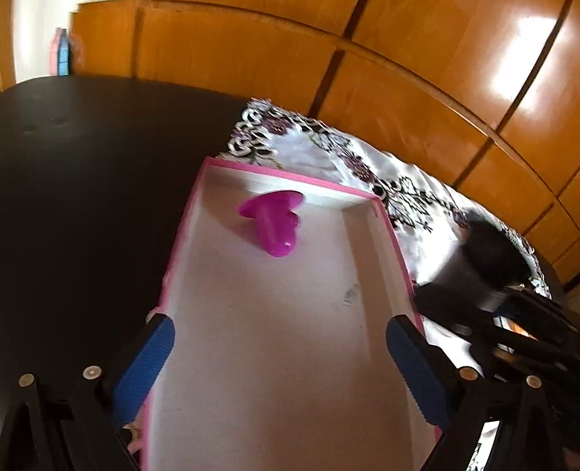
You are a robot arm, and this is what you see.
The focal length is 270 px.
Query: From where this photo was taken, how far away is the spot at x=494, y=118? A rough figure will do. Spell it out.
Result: sixteen inches
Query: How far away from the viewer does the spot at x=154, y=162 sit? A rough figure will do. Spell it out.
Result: ten inches
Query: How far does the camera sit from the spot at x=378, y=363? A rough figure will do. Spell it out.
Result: seven inches
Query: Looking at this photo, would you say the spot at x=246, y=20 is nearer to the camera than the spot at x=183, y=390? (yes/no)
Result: no
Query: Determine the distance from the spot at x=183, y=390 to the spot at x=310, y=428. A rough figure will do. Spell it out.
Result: three inches
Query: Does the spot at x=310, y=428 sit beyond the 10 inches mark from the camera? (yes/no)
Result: no
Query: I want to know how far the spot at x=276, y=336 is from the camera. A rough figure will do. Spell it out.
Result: seven inches
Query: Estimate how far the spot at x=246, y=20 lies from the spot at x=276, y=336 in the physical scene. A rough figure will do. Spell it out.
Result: nineteen inches
